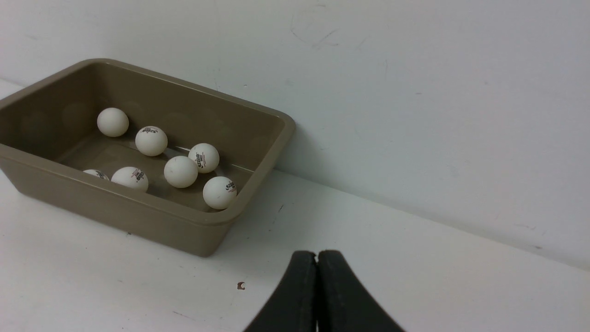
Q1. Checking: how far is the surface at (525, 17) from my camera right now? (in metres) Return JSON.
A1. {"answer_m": 0.414}

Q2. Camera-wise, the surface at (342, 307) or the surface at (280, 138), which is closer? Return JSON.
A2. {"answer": "surface at (342, 307)"}

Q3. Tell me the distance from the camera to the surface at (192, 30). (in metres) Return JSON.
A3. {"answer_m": 0.521}

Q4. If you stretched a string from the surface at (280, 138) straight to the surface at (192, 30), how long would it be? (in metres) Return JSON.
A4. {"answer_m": 0.176}

